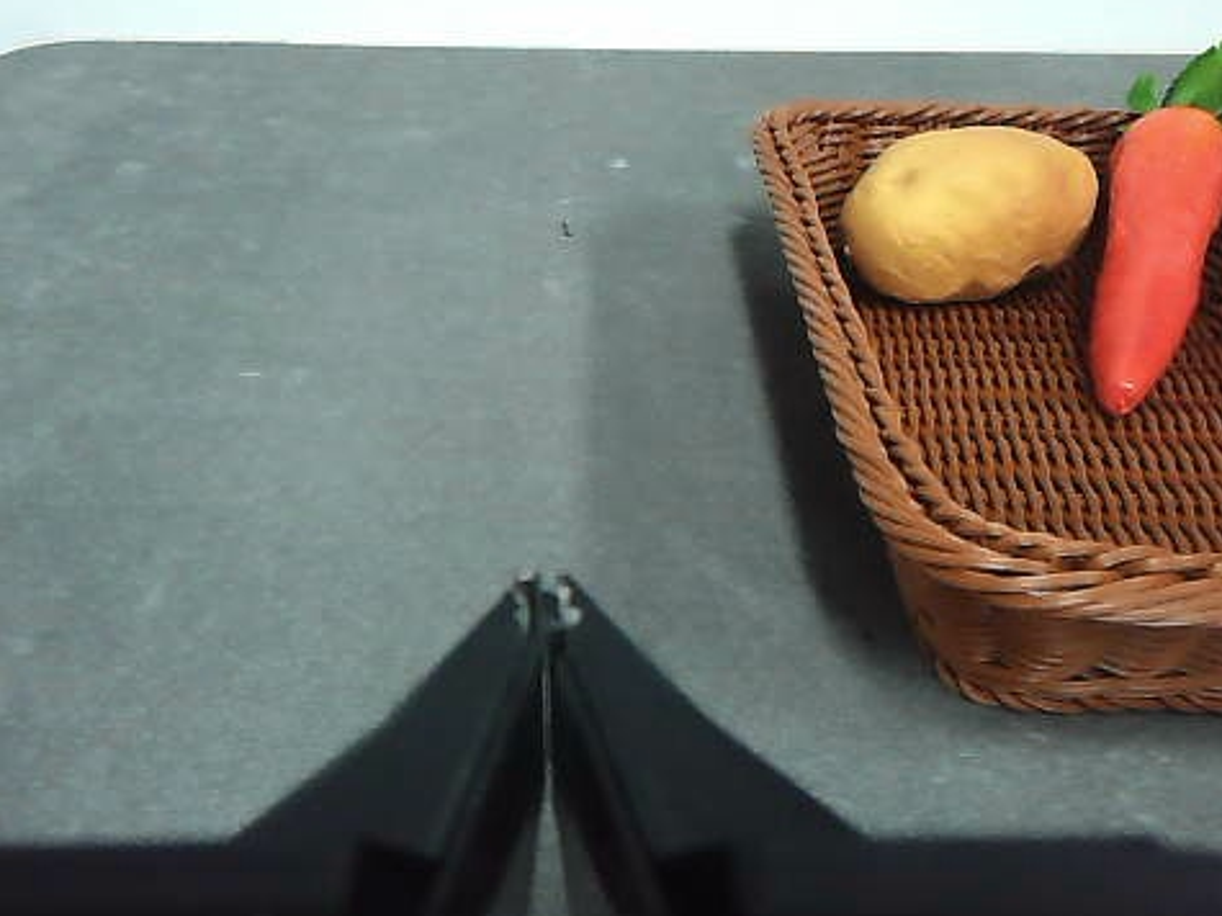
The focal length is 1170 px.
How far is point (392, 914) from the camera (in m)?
0.061
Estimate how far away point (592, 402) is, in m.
0.382
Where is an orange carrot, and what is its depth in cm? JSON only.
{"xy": [1171, 160], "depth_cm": 41.3}
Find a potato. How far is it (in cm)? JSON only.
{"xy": [971, 209], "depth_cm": 39.5}
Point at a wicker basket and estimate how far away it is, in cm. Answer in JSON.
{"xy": [1148, 559], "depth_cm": 21.6}
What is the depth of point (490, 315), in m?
0.433
